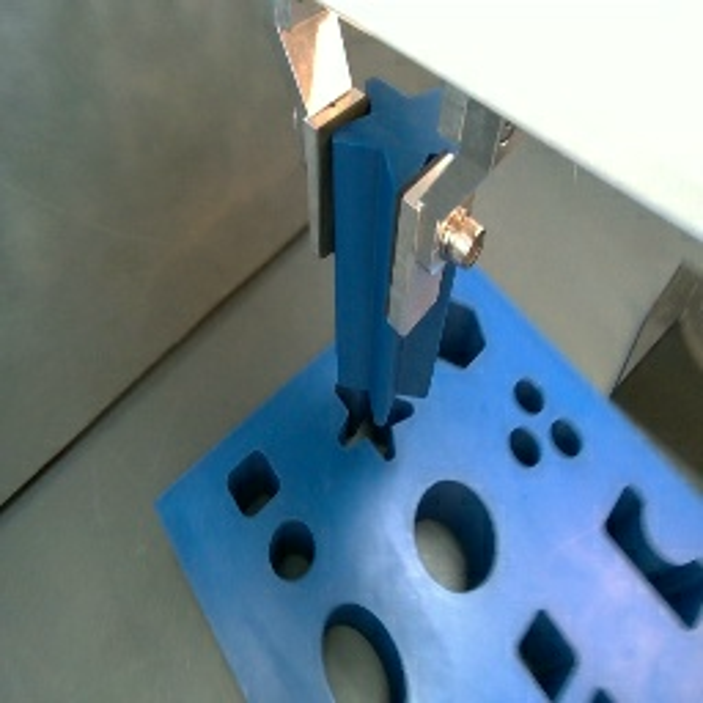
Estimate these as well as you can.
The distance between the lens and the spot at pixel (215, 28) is 0.31 m.
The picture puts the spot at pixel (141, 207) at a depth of 0.28 m.
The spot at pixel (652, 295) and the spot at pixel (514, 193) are 0.14 m apart.
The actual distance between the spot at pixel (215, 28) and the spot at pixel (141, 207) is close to 0.11 m.
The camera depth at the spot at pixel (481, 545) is 0.24 m.
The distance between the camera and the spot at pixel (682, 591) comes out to 0.23 m.
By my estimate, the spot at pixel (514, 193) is 0.41 m from the camera.
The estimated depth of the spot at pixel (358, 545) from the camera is 0.21 m.
